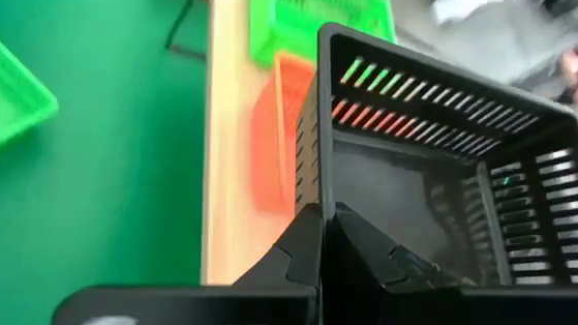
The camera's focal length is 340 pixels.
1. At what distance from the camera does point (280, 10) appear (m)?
It's about 0.312 metres away.
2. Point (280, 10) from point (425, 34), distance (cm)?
Approximately 274.4 centimetres.
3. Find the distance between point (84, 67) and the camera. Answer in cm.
Looks like 34.7 centimetres.
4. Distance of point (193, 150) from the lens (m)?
It's 0.386 metres away.
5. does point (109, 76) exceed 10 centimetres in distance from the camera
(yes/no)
yes
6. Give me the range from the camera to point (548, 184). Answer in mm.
Around 183 millimetres.
